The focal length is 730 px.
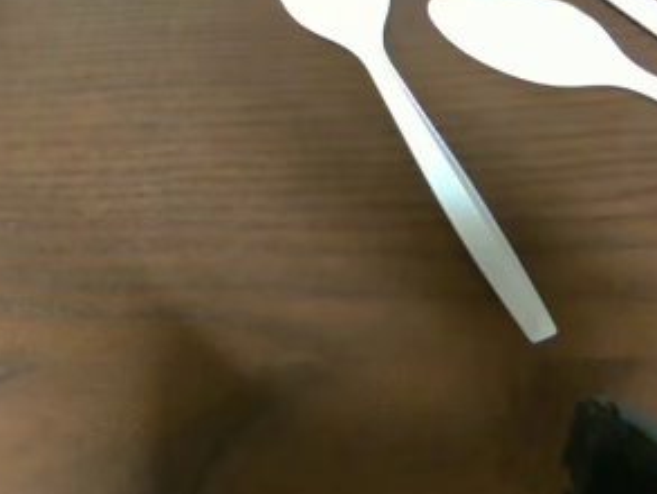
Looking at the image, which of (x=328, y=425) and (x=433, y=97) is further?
(x=433, y=97)

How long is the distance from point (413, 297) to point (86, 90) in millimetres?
122

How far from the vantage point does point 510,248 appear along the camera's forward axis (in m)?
0.214

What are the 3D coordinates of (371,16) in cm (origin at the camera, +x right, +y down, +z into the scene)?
(1.4, -7.9, 24.9)

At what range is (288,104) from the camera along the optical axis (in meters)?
0.231

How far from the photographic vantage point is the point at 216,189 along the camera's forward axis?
0.707 feet

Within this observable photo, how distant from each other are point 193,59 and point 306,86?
39 mm

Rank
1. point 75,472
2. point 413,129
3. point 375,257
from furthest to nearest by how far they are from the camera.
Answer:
point 413,129 > point 375,257 > point 75,472

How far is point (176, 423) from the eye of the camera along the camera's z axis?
185 mm

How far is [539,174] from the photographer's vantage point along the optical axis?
225mm

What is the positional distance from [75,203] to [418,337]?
105mm

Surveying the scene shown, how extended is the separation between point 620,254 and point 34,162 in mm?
172

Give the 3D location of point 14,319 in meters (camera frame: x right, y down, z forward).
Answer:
(-0.087, 0.021, 0.193)

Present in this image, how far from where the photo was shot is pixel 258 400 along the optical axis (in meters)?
0.189

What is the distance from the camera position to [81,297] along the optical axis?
197mm

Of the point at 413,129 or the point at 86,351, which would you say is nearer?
the point at 86,351

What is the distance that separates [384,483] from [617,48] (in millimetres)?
159

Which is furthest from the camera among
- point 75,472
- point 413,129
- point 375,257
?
point 413,129

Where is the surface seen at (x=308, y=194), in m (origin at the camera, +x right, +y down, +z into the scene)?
(-0.007, -0.016, 0.217)

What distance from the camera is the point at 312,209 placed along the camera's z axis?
21.5 cm

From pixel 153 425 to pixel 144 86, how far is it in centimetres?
10.9

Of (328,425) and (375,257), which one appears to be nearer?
(328,425)

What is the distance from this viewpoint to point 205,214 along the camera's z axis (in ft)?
0.693
